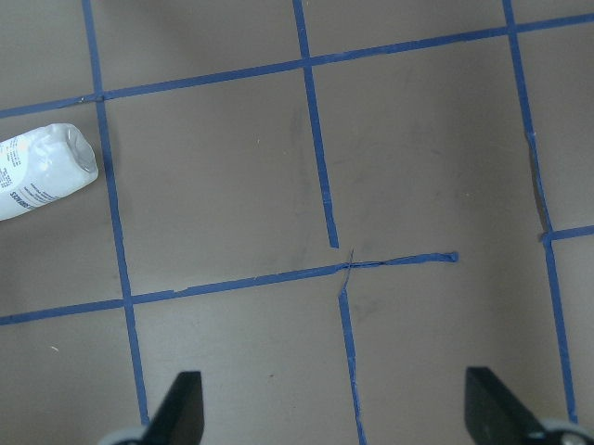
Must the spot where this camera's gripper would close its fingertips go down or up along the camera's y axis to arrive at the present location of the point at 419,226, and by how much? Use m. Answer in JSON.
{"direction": "up", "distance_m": 0.055}

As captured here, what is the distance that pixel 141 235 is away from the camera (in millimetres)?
496

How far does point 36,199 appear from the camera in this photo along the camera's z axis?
44.2 centimetres

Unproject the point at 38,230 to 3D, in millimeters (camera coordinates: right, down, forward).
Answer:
(-301, 7, 499)

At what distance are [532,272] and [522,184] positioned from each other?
9.9cm

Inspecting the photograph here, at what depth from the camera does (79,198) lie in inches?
19.60

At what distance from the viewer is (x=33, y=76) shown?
0.500m

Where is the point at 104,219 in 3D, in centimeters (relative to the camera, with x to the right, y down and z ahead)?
(-22.4, -0.5, 49.7)

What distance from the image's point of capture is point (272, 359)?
0.492 meters

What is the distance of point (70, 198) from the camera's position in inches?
19.61

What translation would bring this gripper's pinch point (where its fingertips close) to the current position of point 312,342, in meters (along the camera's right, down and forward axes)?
(0.004, 0.078, 0.331)

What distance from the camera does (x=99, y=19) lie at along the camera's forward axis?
0.498m

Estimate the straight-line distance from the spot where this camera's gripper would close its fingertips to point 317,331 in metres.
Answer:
0.337

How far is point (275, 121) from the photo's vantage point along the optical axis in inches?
19.41

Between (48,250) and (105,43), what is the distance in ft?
0.820

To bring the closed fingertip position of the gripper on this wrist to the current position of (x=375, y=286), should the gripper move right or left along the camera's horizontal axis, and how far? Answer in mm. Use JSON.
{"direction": "right", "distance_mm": 75}

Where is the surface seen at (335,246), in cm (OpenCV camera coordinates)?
(4.2, 2.5, 49.1)

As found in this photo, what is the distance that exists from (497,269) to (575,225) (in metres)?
0.101

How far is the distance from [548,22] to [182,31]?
1.369 feet

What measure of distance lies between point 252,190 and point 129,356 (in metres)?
0.238

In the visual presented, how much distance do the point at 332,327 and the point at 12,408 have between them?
385 mm

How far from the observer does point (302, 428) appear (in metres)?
0.491
